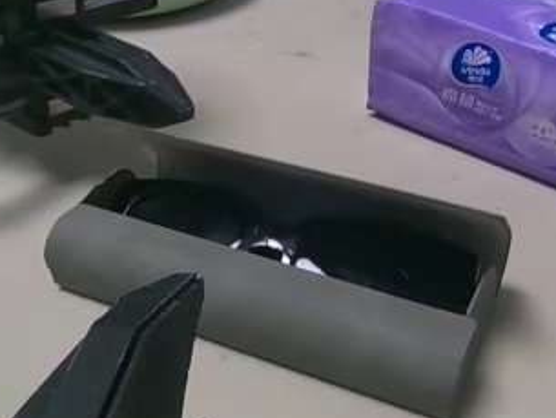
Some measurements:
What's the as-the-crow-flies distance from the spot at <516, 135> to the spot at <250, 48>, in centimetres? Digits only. 20.9
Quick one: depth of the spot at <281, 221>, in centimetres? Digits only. 26.5
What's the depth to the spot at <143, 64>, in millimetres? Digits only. 294
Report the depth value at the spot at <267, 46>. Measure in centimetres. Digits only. 47.5
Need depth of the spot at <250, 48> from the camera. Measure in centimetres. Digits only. 47.5
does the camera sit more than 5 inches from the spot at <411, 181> yes
